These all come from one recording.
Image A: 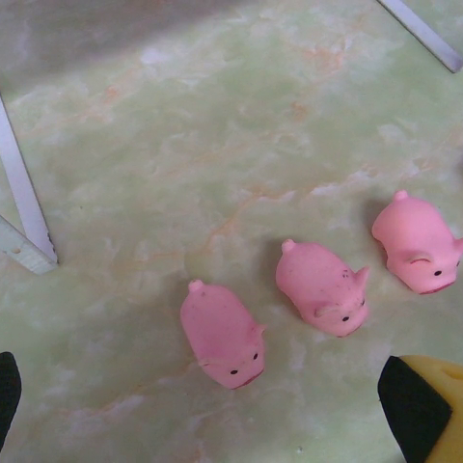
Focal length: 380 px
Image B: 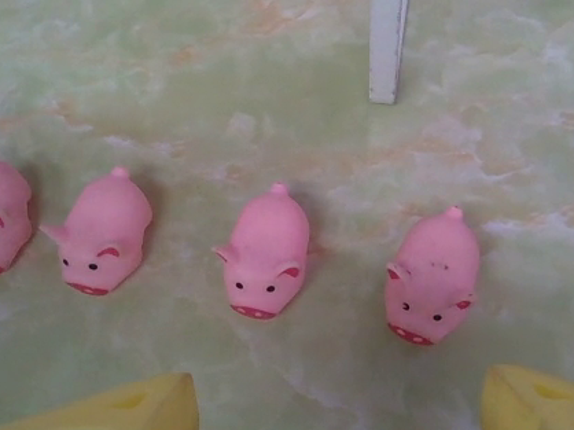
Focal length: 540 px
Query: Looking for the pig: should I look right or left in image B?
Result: left
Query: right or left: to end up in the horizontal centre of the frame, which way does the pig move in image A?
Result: left
